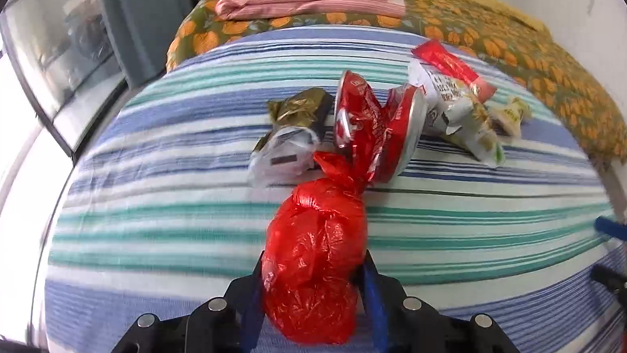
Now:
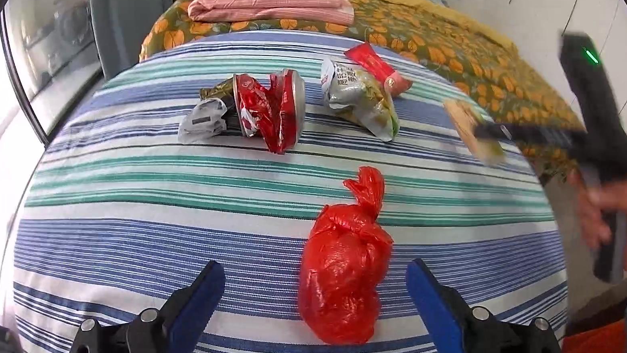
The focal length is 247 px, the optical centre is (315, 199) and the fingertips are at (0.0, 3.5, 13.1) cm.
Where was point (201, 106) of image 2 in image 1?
[282, 138]
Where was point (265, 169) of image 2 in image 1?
[374, 218]
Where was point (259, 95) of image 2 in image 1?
[371, 114]
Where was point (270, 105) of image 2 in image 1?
[381, 126]
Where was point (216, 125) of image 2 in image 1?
[304, 165]
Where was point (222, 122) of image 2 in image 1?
[311, 160]
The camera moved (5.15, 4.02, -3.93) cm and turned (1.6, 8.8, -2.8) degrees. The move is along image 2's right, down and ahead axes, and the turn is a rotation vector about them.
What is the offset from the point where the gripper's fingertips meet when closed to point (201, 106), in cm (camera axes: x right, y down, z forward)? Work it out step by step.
Match in image 1: (282, 138)
Lens distortion: too large to triangulate
Estimated depth: about 16.8 cm
Right of the camera: about -8.9 cm
Down from the camera: about -7.2 cm
From the fingertips = (right, down, depth) - fingertips = (-8.9, -7.2, 16.8) - (0.0, 3.5, 13.1) = (-8.9, -10.7, 3.7) cm
Is that point where the fingertips would close? no
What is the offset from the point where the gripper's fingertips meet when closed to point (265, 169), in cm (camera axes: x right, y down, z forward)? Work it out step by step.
Match in image 1: (374, 218)
Lens distortion: small
Without the rotation = (374, 218) rotated by (-1.6, -8.8, 2.8) degrees = (334, 226)
Parallax in x = 334 - 265 = 69 px
Pixels from centre = 334 - 315 = 19 px
Depth = (focal length * move right - pixels from centre * move ahead) / parallax = (247 * 5.15 - 19 * (-3.93)) / 69 = (1272.05 - (-74.67)) / 69 = 1346.72 / 69 = 19.5 cm
Right of the camera = (x - centre x) * depth / focal length = (265 - 315) * 19.5 / 247 = -3.9 cm
Down from the camera = (y - centre y) * depth / focal length = (169 - 199) * 19.5 / 247 = -2.4 cm
From the fingertips = (right, down, depth) - fingertips = (-3.9, -2.4, 19.5) - (0.0, 3.5, 13.1) = (-3.9, -5.9, 6.4) cm
Is that point where the fingertips would close? no
